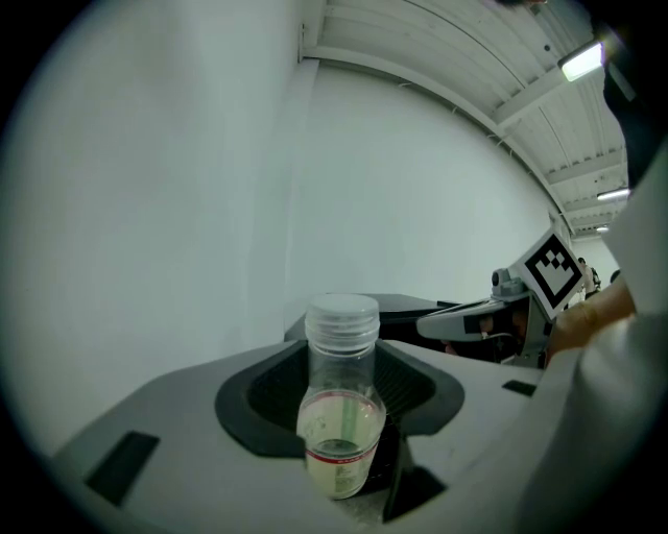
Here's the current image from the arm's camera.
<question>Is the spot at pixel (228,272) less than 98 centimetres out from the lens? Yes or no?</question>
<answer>Yes.</answer>
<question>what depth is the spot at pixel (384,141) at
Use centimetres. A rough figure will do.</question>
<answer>About 78 centimetres.</answer>
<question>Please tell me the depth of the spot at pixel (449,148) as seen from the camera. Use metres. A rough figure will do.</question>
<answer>About 0.89 metres.</answer>
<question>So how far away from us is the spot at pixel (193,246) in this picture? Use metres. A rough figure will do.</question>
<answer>About 0.28 metres.</answer>
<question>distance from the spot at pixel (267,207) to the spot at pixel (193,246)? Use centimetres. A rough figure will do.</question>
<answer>About 38 centimetres.</answer>
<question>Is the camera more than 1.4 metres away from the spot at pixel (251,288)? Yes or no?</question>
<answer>No.</answer>
